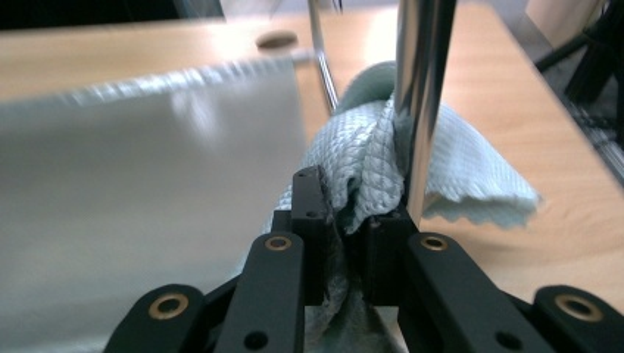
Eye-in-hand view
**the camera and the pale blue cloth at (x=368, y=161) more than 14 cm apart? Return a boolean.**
False

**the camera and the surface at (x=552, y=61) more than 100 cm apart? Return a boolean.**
True

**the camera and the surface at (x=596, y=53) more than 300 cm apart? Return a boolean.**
False

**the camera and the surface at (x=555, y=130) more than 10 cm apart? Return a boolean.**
True

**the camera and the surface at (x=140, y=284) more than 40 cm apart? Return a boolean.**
False

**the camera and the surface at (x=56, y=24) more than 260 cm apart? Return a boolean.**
False

